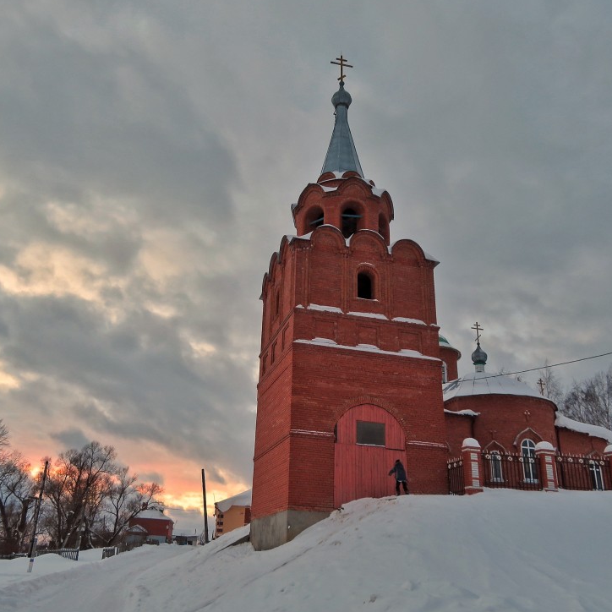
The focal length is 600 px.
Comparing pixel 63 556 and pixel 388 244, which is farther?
pixel 63 556

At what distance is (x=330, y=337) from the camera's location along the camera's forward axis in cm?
1805

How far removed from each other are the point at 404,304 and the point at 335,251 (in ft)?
9.27

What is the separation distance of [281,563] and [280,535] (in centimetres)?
354

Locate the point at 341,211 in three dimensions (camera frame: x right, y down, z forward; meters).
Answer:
(1.27, -3.34, 21.25)

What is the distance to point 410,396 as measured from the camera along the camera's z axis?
59.1 ft

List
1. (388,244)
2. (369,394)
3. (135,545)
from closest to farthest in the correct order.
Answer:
(369,394) → (388,244) → (135,545)

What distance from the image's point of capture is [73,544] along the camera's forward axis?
5622 cm

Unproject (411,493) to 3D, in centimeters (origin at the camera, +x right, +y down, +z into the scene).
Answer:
(297, 529, 1701)

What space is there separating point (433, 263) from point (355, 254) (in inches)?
107

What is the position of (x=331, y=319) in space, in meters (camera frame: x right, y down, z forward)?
(0.79, 0.42, 18.31)

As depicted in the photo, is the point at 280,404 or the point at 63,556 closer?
the point at 280,404

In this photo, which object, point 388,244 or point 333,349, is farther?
point 388,244

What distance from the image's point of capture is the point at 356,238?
64.9 feet

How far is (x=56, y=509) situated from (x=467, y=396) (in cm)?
4452

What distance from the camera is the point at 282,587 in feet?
33.3

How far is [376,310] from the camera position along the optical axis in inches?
747

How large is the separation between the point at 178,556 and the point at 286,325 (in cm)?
1409

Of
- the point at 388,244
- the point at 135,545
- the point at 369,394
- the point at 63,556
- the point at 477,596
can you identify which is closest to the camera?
the point at 477,596

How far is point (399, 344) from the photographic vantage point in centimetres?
1867

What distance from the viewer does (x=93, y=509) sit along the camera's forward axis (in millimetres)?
56660

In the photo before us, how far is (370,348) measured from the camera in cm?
1820

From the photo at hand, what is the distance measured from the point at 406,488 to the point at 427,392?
3.19m
